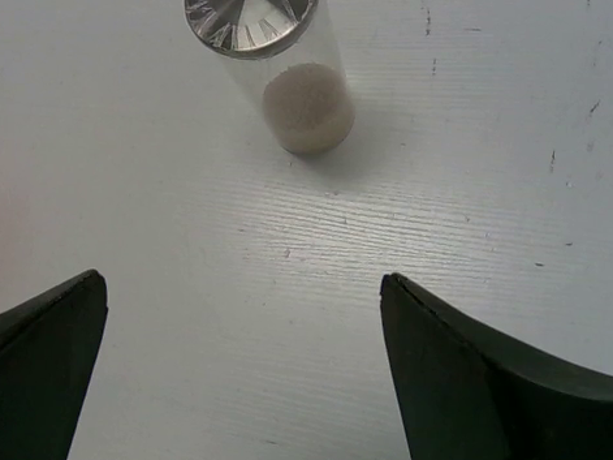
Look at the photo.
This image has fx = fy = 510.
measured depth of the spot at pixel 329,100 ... 12.6 in
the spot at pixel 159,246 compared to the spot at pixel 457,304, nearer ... the spot at pixel 457,304
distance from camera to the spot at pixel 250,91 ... 11.2 in
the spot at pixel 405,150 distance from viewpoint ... 14.4 in
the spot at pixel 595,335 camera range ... 12.6 in
